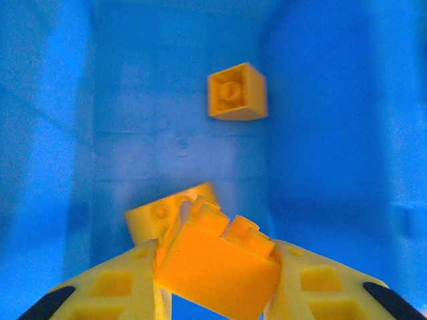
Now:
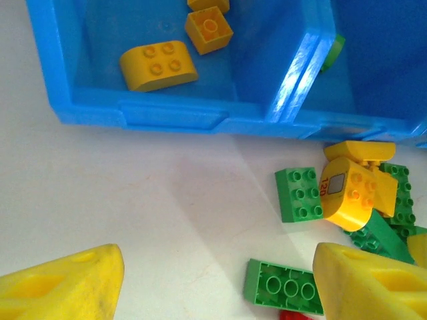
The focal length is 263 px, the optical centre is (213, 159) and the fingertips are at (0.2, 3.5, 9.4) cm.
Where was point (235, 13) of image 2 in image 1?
[274, 113]
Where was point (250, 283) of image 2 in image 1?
out of view
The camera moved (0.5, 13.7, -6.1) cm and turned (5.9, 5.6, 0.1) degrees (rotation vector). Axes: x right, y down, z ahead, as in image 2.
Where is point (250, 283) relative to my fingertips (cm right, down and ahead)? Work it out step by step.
Match in image 1: out of view, so can't triangulate
Depth by eye ~ 20.7 cm
Right of the camera = (x - centre x) * depth / focal length = (250 - 213) * 20.7 / 263 = 2.9 cm
Down from the camera = (y - centre y) * depth / focal length = (283 - 159) * 20.7 / 263 = 9.8 cm
Offset = (right, down, depth) - fingertips = (2.9, 9.8, 20.7) - (0.2, 3.5, 9.4) = (2.7, 6.3, 11.3) cm
If I closed now, would that point be between the fingertips? no
